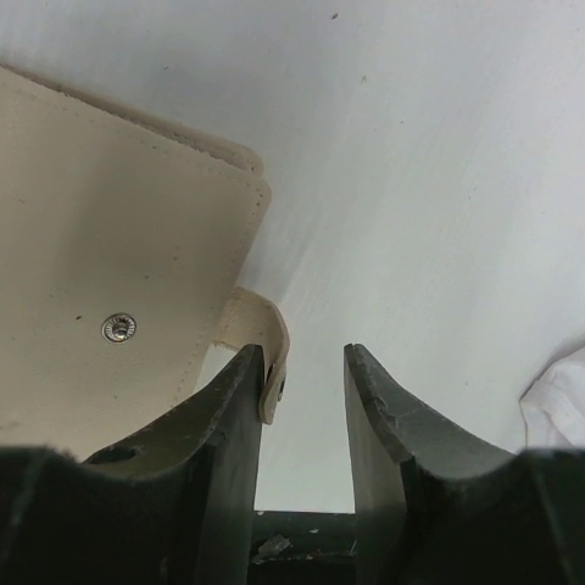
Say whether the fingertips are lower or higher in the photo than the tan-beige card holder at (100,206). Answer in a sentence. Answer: The fingertips are lower in the photo.
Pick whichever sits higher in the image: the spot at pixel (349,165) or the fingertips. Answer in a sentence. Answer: The spot at pixel (349,165) is higher in the image.
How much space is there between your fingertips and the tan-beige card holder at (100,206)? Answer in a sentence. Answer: The distance from the fingertips to the tan-beige card holder at (100,206) is 2.6 inches.
